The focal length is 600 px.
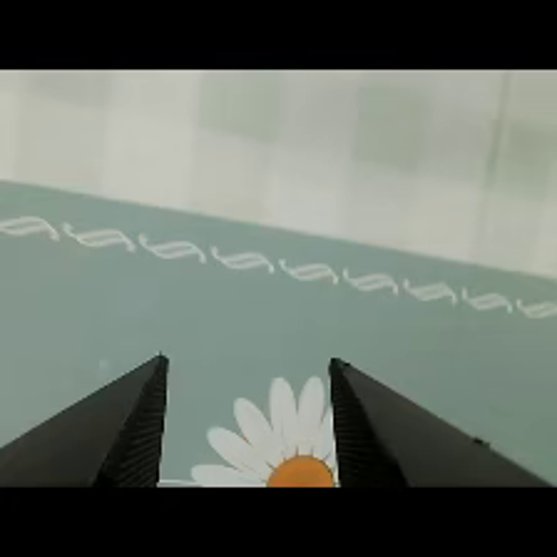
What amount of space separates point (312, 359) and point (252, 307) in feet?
0.141

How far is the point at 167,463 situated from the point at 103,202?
0.133 metres

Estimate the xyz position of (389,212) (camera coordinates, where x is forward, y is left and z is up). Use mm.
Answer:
(315, -68, 40)

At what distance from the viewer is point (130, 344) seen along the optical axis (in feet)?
0.957

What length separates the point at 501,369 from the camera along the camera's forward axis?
33.9 centimetres

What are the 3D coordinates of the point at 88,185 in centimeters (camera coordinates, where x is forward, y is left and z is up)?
(28.1, 8.0, 4.8)

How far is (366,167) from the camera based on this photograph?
309 mm

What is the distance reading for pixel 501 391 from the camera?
13.42 inches

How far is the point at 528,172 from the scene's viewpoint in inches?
12.99

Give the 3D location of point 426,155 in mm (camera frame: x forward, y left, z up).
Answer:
(316, -88, 70)

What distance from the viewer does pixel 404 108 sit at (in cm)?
31.0

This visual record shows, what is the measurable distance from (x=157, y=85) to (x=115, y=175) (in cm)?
4.7

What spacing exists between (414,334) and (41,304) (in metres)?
0.193

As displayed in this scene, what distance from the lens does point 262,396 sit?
309mm

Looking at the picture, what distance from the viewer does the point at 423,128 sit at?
0.314 m

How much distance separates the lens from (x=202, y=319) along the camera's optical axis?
0.299 meters

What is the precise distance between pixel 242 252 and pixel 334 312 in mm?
59

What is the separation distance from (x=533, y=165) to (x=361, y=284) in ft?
0.389
